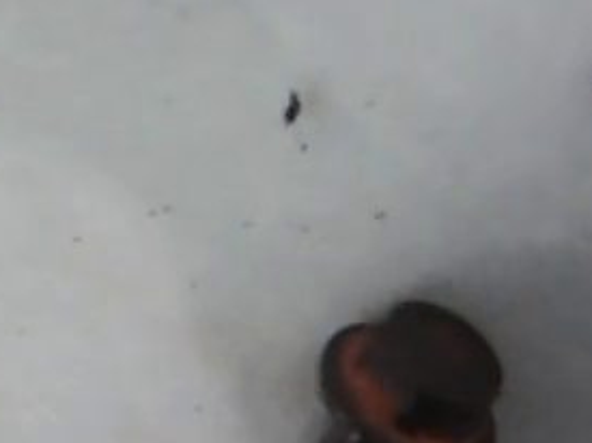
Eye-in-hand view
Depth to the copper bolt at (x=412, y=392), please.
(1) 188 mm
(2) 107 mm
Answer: (2) 107 mm
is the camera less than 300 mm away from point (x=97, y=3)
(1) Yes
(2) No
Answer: (1) Yes
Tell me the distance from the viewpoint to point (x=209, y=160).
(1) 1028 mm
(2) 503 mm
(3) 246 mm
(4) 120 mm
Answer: (4) 120 mm
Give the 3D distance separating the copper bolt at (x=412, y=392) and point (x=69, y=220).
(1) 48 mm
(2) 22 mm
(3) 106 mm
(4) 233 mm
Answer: (1) 48 mm
